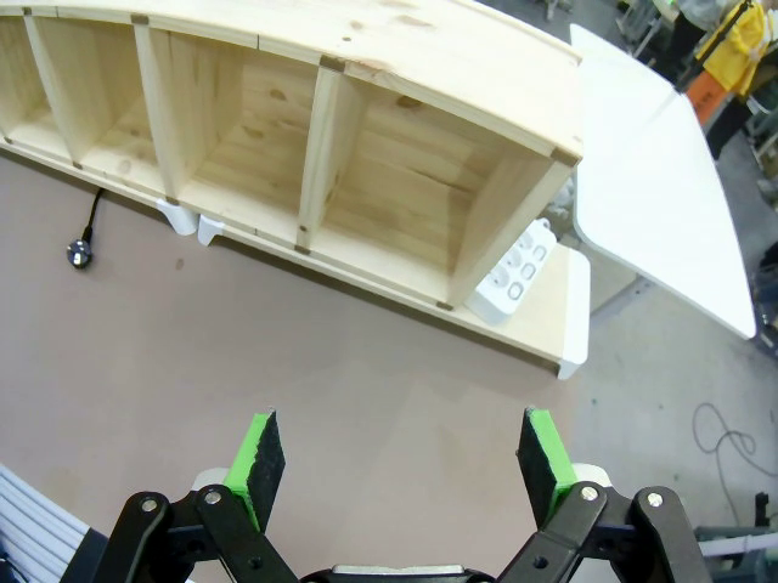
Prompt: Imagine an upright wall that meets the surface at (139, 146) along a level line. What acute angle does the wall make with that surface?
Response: Approximately 88 degrees

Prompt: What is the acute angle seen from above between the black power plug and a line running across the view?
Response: Approximately 82 degrees

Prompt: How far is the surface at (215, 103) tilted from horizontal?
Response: Approximately 90 degrees

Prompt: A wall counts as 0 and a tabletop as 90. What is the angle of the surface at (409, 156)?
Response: Approximately 2 degrees

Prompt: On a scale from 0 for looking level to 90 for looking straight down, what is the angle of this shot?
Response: Approximately 59 degrees

